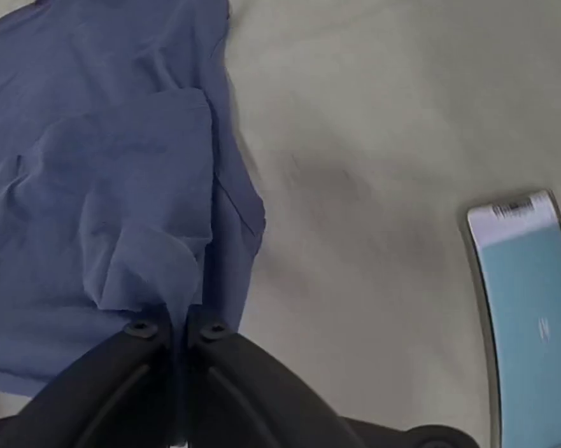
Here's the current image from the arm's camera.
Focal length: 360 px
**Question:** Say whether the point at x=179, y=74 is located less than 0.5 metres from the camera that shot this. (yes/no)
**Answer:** Yes.

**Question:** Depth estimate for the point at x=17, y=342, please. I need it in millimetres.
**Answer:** That's 169 millimetres.

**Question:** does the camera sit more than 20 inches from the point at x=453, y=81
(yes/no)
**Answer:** No.

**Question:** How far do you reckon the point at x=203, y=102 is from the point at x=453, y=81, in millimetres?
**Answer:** That's roughly 189 millimetres.

